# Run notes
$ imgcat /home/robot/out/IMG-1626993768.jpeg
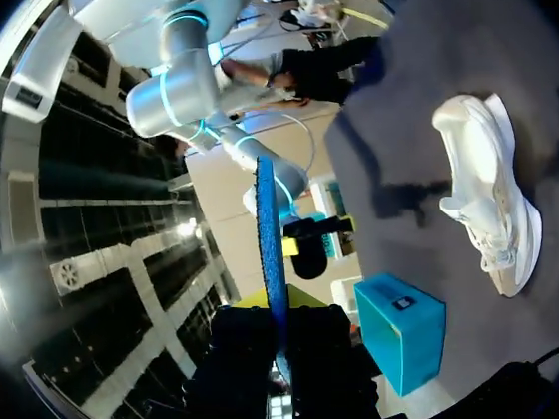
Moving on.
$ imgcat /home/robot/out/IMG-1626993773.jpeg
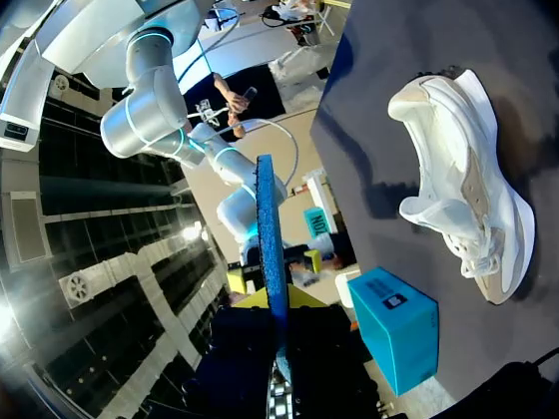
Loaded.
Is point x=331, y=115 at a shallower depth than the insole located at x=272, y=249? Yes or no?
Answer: No
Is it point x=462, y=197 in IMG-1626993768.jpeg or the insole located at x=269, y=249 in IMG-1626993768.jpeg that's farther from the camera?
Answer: Point x=462, y=197 in IMG-1626993768.jpeg
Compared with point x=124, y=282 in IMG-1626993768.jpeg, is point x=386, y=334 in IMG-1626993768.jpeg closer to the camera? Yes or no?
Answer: Yes
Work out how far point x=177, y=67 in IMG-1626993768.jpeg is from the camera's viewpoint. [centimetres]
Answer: ~29.2 cm
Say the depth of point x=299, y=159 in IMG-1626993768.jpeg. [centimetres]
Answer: ~216.5 cm
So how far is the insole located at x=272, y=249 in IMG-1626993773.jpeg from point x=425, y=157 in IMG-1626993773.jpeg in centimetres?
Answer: ~22.1 cm
